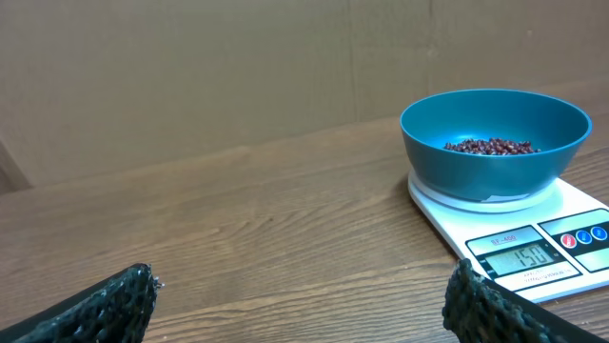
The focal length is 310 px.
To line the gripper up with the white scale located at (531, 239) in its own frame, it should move 20.4 centimeters to the right and 10.4 centimeters down.
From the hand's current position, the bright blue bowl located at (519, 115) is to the right.
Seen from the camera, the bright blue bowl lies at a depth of 35.8 centimeters.
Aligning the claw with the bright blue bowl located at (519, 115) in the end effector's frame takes 24.9 centimeters to the right and 2.6 centimeters down.
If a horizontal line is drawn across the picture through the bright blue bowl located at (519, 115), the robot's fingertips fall below it.
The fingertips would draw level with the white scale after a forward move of 15.1 centimeters.
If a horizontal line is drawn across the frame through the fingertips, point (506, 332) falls below it.
